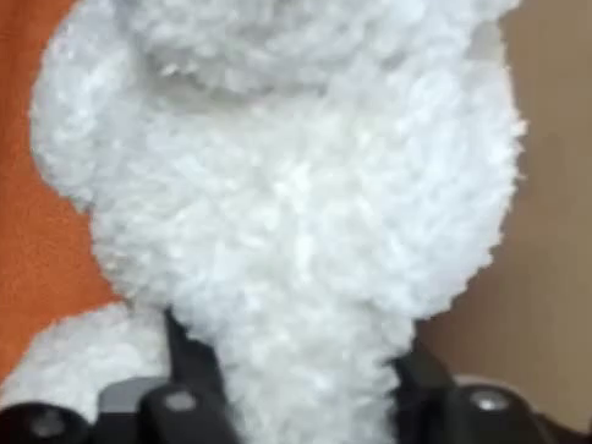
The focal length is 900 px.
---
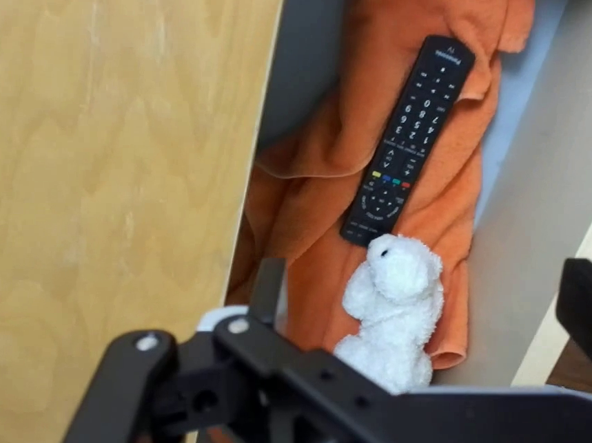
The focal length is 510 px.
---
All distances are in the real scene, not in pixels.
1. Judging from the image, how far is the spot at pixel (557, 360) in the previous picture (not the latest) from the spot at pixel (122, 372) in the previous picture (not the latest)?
14.3 cm
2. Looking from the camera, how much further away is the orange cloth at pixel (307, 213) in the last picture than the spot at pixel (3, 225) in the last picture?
17.6 cm
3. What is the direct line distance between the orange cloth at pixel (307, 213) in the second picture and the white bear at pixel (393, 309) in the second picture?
12.4 cm
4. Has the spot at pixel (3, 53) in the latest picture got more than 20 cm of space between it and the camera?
Yes
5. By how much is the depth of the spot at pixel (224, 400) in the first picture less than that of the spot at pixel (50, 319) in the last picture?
20.0 cm
